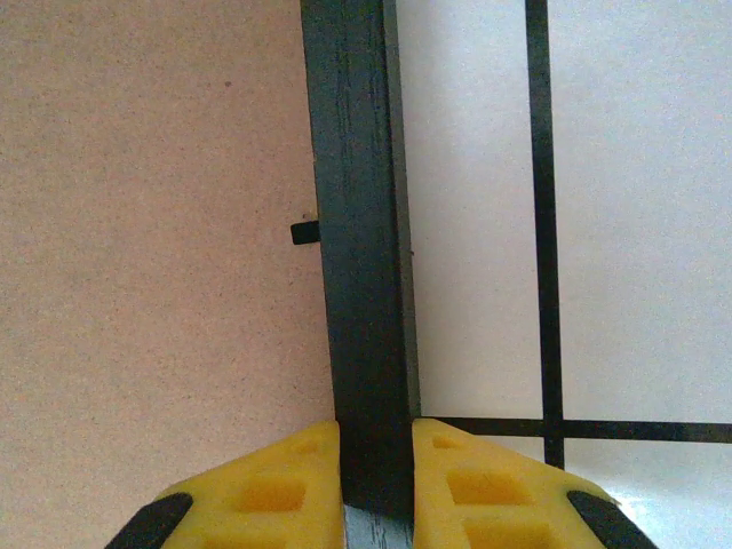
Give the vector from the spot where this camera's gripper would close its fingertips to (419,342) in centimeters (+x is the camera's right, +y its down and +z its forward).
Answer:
(1.0, -2.1, 0.5)

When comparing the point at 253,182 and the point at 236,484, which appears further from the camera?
the point at 253,182

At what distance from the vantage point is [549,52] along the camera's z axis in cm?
8.4

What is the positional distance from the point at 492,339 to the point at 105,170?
0.101 metres

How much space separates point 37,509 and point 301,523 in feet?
0.411

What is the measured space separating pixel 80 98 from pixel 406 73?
3.20 inches

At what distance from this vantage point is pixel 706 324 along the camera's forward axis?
84mm

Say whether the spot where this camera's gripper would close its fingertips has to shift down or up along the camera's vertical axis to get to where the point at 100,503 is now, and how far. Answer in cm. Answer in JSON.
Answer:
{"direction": "down", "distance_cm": 3.0}

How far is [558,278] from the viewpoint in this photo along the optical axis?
89 mm

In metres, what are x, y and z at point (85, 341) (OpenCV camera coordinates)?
(-0.076, 0.017, 0.121)

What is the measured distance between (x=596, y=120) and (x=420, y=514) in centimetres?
7.5

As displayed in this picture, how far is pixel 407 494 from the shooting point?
0.277 ft

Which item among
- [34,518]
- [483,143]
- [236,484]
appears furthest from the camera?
[34,518]

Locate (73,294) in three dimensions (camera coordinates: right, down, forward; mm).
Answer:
(-78, 4, 120)

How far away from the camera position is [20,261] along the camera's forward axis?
123mm

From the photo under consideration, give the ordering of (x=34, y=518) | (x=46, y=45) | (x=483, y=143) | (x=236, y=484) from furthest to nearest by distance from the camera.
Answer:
(x=34, y=518)
(x=46, y=45)
(x=483, y=143)
(x=236, y=484)

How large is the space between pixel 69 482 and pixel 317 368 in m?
0.088

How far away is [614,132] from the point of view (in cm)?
8.3

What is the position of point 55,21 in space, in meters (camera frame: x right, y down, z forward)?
(-0.076, -0.063, 0.109)

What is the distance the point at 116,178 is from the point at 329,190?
0.062m

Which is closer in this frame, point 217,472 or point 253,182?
point 217,472

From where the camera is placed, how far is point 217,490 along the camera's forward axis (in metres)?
0.065

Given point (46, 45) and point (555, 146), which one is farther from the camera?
point (46, 45)

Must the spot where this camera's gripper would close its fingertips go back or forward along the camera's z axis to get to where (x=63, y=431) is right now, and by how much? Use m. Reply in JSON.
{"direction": "forward", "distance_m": 0.035}

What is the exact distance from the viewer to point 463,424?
9.8 centimetres

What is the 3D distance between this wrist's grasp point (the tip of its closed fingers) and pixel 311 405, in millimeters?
21

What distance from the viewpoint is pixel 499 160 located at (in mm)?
89
